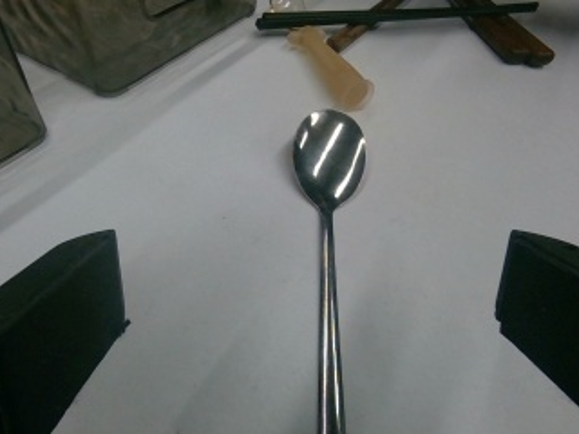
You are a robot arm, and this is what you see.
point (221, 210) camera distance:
18 centimetres
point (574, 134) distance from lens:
25 centimetres
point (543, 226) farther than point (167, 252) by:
4 centimetres
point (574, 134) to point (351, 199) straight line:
16 centimetres
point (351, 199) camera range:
19 centimetres
